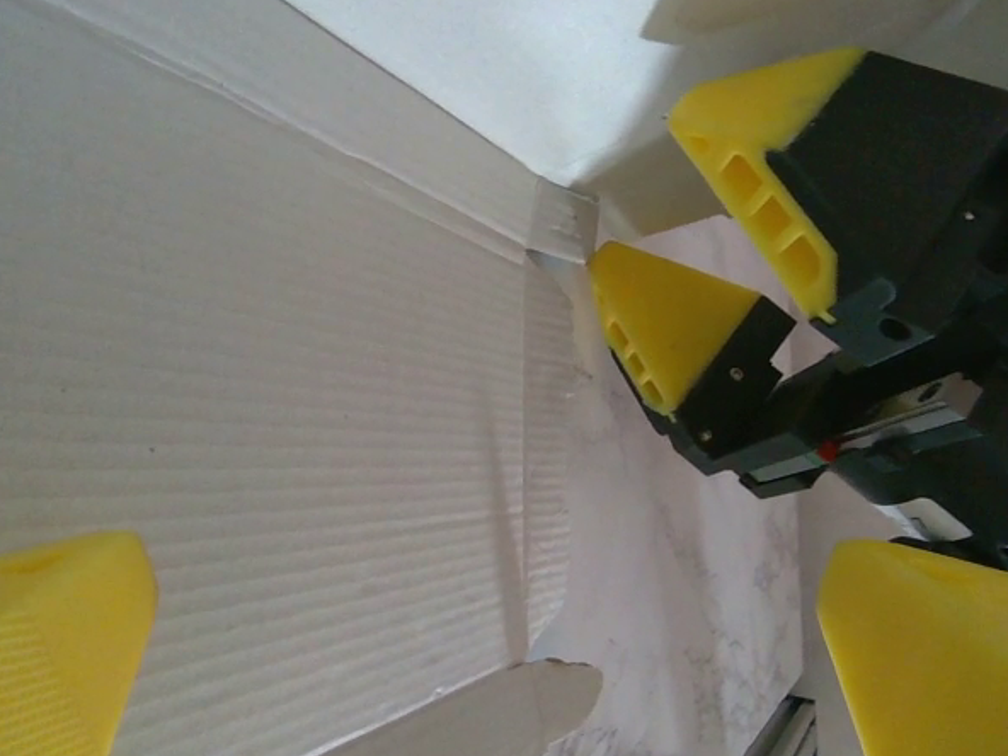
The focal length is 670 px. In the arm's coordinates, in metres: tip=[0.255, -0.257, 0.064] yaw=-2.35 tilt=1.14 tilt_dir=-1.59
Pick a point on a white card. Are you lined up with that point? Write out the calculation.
White card: pixel (246, 385)
Spot straight below the gripper: (242, 543)
Gap right in the picture ≈ -0.002 m
Gap up in the picture ≈ 0.030 m
Picture right, in the arm's axes = (cos(yaw), sin(yaw)) = (cos(-2.35), sin(-2.35)) = (-0.703, -0.711)
Picture up, in the arm's axes = (-sin(yaw), cos(yaw)) = (0.711, -0.703)
Move = gap right × picture right + gap up × picture up = -0.002 × (-0.703, -0.711) + 0.030 × (0.711, -0.703) = (0.023, -0.020) m
New position = tip + move = (0.255, -0.257) + (0.023, -0.020) = (0.278, -0.277) m
Length of the move = √(0.023² + (-0.020)²) = 0.030 m
Lined up (within 0.02 m)? 0.030 ≥ 0.02, so no
